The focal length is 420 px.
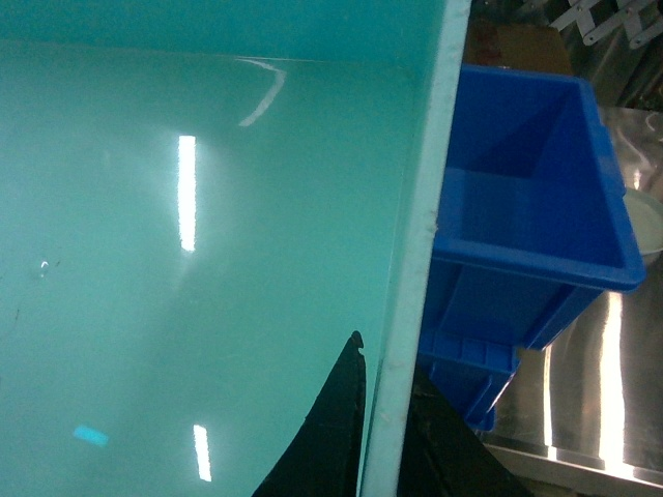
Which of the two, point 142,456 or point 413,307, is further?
point 142,456

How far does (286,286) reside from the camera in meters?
0.158

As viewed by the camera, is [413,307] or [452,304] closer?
[413,307]

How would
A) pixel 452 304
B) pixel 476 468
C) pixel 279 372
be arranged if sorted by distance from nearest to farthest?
pixel 476 468, pixel 279 372, pixel 452 304

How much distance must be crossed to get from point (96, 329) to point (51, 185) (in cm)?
7.0

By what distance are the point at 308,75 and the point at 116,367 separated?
14.1 centimetres

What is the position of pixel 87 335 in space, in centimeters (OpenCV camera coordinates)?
(-10.1, 3.2, 16.6)

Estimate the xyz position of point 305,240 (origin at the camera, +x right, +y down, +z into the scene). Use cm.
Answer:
(-1.3, -0.6, 16.1)

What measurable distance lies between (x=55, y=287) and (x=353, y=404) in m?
0.157

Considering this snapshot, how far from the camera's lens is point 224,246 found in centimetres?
16.6

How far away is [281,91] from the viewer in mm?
174

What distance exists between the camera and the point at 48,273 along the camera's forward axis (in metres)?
0.175

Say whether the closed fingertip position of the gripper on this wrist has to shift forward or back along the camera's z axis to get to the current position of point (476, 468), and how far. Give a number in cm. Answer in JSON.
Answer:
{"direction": "back", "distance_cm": 3.8}

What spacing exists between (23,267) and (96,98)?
3.21 inches

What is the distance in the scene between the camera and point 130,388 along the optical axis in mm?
159

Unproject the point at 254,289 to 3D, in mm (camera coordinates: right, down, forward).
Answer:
(-32, 13, 160)

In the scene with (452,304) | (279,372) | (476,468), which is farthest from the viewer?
(452,304)

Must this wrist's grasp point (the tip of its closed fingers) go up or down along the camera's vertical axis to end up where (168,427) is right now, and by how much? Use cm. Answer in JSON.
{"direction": "down", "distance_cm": 4.1}

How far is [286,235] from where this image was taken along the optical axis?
0.533 feet

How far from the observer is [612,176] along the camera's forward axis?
0.464 meters

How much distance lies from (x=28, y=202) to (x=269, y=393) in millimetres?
139

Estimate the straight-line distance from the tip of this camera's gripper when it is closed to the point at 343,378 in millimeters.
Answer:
21

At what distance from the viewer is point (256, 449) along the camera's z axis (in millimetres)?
148

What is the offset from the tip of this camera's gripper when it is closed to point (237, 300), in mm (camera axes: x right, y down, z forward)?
(-48, -6, 59)

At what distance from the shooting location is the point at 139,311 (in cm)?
16.6

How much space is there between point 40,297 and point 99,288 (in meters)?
0.027

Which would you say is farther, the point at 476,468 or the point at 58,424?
the point at 58,424
